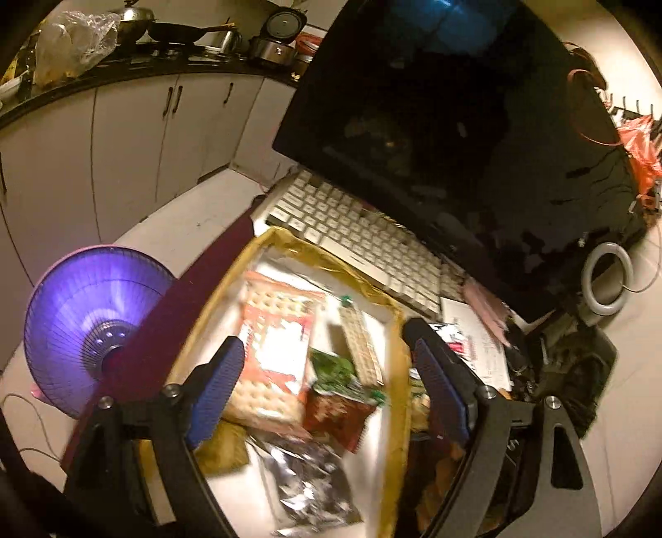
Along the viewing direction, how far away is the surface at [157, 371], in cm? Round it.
It's roughly 15 centimetres from the lens.
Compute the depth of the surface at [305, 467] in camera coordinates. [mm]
139 millimetres.
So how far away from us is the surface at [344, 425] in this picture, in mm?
Somewhere near 169 millimetres.
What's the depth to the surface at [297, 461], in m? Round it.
Looks like 0.14 metres.
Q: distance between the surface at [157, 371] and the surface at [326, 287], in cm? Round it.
Roughly 20 centimetres in a straight line.
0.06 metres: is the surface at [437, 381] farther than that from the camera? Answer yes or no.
Yes
